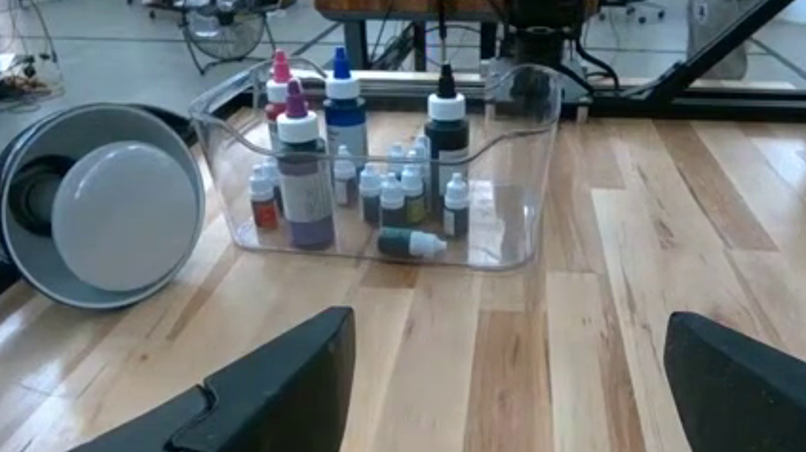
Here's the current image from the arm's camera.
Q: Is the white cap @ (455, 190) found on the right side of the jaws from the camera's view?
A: No
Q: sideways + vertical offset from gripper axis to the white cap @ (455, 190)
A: Left by 1.9 centimeters, down by 5.7 centimeters
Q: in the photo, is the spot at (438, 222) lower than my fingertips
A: No
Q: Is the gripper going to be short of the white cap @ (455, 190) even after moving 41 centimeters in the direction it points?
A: No
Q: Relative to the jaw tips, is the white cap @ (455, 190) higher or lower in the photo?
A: Higher
